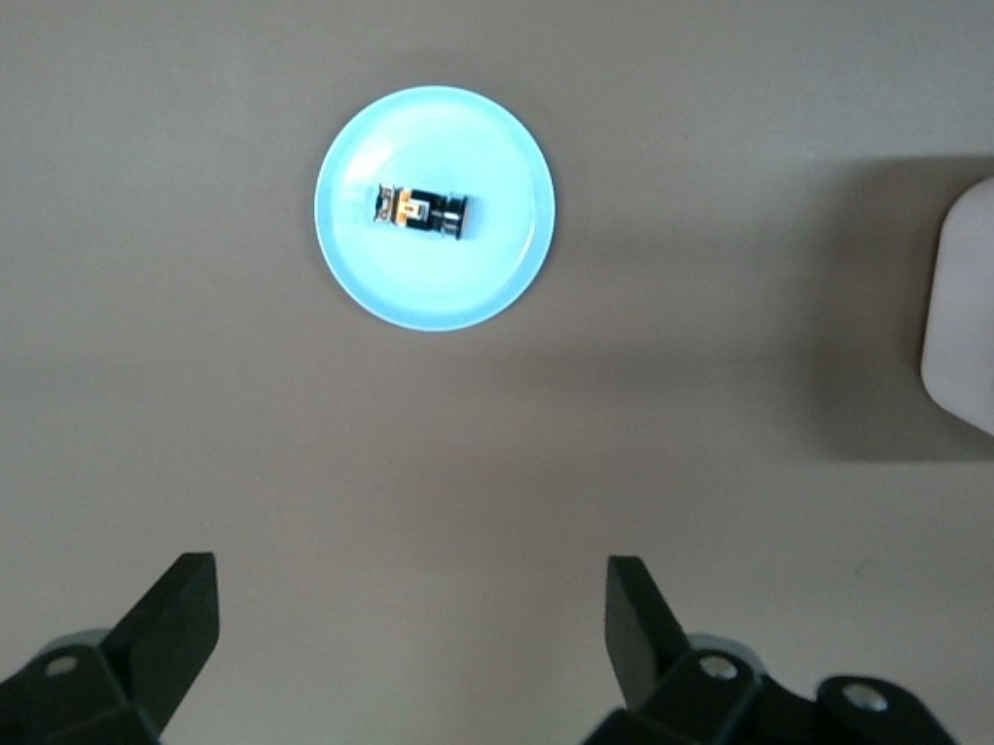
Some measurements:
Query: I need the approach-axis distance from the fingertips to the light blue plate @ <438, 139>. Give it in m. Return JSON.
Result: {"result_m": 0.366}
